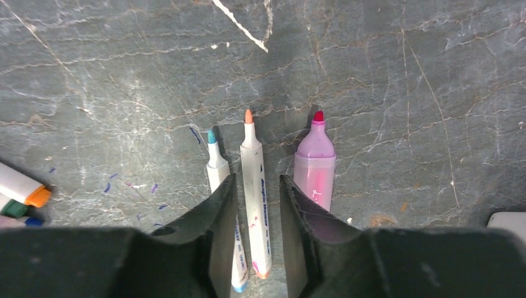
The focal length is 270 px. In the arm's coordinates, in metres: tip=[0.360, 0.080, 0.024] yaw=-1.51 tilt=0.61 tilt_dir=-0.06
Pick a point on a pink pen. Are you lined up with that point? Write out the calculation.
Pink pen: pixel (314, 156)
Where the gripper would land if lowered vertically: (257, 175)
Offset right in the image ≈ 0.032 m
Offset up in the image ≈ 0.012 m
Image right, in the arm's axes = (cos(yaw), sin(yaw)) = (cos(-1.51), sin(-1.51)) = (0.061, -0.998)
Image up, in the arm's axes = (-sin(yaw), cos(yaw)) = (0.998, 0.061)
Move = offset right · image right + offset up · image up = 0.032 · (0.061, -0.998) + 0.012 · (0.998, 0.061) = (0.014, -0.031) m
Goal = tip + move = (0.360, 0.080) + (0.014, -0.031) = (0.374, 0.049) m
Distance to move = √(0.014² + (-0.031)²) = 0.034 m
Lined up (within 0.02 m)? 0.034 ≥ 0.02, so no
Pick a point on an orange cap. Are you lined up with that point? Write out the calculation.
Orange cap: pixel (37, 198)
Where the gripper would land if lowered vertically: (257, 175)
Offset right in the image ≈ -0.125 m
Offset up in the image ≈ -0.011 m
Image right, in the arm's axes = (cos(yaw), sin(yaw)) = (cos(-1.51), sin(-1.51)) = (0.061, -0.998)
Image up, in the arm's axes = (-sin(yaw), cos(yaw)) = (0.998, 0.061)
Move = offset right · image right + offset up · image up = -0.125 · (0.061, -0.998) + (-0.011) · (0.998, 0.061) = (-0.019, 0.124) m
Goal = tip + move = (0.360, 0.080) + (-0.019, 0.124) = (0.341, 0.204) m
Distance to move = √((-0.019)² + 0.124²) = 0.125 m
Lined up (within 0.02 m)? 0.125 ≥ 0.02, so no
